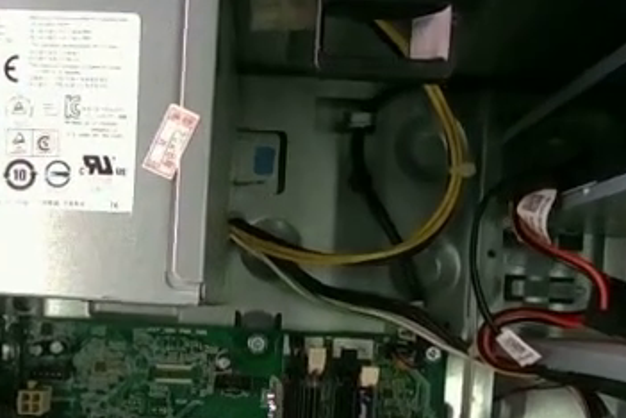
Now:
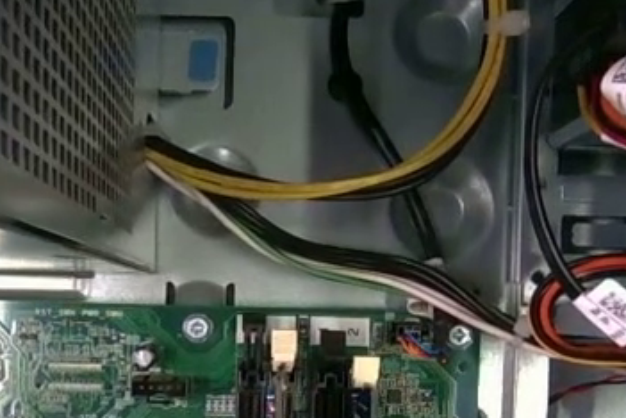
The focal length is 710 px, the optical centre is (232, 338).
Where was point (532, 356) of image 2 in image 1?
[482, 369]
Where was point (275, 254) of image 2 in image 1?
[311, 296]
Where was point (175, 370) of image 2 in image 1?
[241, 371]
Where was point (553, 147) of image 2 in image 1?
[501, 229]
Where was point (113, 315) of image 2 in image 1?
[200, 333]
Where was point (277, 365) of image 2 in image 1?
[311, 370]
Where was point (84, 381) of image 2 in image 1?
[180, 377]
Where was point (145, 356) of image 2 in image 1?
[224, 361]
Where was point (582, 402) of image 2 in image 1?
[518, 401]
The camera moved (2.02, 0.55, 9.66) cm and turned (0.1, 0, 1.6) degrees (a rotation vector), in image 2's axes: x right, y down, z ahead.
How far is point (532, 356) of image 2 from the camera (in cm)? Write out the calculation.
Same point in image 1: (482, 369)
Lens distortion: small
With the camera's turn undone = (482, 369) rotated by (-0.1, 0, -1.6) degrees = (483, 363)
Disparity in x = 483 − 532 = -49 px
Pixels from centre = 483 − 232 = 251 px
Depth = (focal length × move right − pixels from centre × move ahead) ÷ disparity = (710 × 2.02 − 251 × 9.66) ÷ (-49) = (1434.2 − 2424.66) ÷ (-49) = -990.46 ÷ (-49) = 20.2 cm
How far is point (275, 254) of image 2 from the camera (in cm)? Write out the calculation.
Same point in image 1: (311, 296)
Lens distortion: small
With the camera's turn undone = (311, 296) rotated by (-0.1, 0, -1.6) degrees = (310, 295)
Disparity in y = 295 − 254 = 41 px
Pixels from centre = 295 − 338 = -43 px
Depth = (focal length × move down − pixels from centre × move ahead) ÷ disparity = (710 × 0.55 − (-43) × 9.66) ÷ 41 = (390.5 − (-415.38)) ÷ 41 = 805.88 ÷ 41 = 19.7 cm
